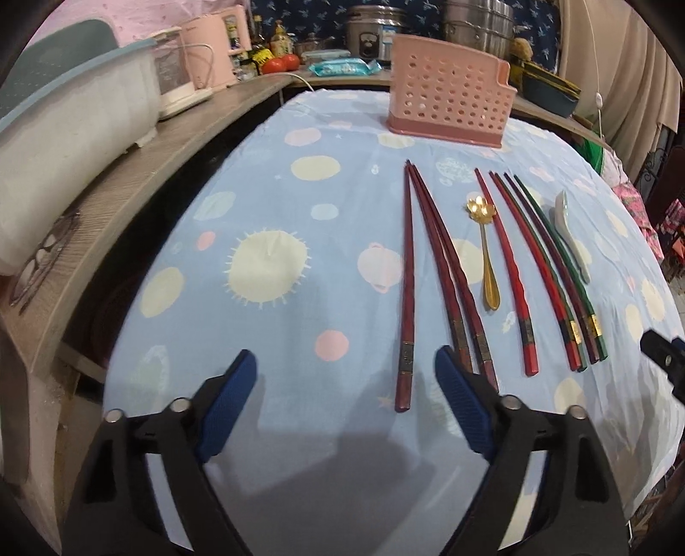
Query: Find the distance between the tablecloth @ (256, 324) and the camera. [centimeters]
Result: That's 15.9 centimeters.
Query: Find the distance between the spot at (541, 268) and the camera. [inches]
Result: About 7.0 inches.
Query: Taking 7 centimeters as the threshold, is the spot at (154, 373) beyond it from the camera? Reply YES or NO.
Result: YES.
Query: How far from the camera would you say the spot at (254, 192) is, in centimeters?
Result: The camera is 24.4 centimeters from the spot at (254, 192).
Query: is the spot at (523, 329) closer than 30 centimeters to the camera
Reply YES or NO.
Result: YES.
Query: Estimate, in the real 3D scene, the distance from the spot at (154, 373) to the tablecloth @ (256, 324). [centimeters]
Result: Close to 8.4 centimeters.
